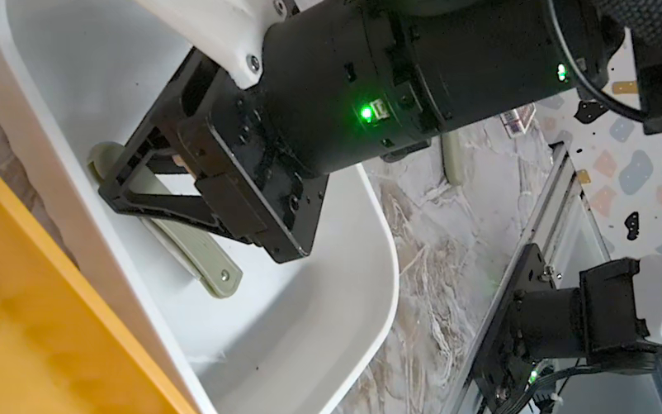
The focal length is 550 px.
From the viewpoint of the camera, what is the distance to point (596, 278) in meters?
0.520

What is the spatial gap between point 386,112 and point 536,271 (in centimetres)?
48.9

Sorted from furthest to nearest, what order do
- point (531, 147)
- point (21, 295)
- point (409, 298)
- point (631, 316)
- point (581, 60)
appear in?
point (531, 147) → point (631, 316) → point (409, 298) → point (21, 295) → point (581, 60)

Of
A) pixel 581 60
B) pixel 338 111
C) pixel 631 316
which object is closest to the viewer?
pixel 581 60

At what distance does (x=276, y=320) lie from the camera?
34.2 centimetres

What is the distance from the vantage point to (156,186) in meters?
0.259

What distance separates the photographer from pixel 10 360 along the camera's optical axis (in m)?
0.231

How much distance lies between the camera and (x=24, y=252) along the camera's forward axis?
19.7 cm

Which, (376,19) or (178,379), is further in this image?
(178,379)

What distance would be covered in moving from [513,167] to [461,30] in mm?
512

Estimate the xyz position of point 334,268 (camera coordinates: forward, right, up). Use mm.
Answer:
(362, 2, -38)

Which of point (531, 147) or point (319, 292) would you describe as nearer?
point (319, 292)

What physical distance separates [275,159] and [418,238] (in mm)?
299

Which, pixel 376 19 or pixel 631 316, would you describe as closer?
pixel 376 19

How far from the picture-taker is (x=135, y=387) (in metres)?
0.218

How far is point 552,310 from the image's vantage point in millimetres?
536

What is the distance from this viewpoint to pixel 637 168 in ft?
2.442

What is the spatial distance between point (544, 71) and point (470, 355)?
38.4cm

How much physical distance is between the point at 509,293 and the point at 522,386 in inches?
3.38

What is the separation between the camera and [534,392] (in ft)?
1.846

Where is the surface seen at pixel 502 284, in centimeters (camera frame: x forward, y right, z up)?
(57.7, 17.4, -7.5)

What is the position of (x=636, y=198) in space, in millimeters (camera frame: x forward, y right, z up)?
(766, 410, 10)

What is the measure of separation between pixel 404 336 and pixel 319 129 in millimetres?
282
